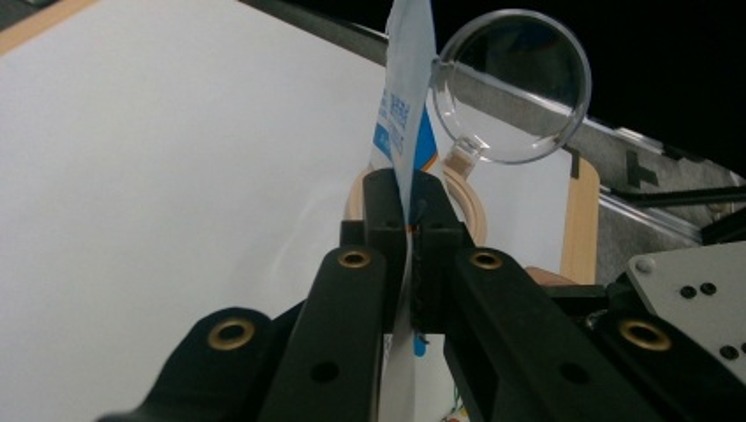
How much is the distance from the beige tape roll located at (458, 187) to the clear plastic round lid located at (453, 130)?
I'd say 3.3 cm.
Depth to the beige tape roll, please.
I'd say 22.9 cm.
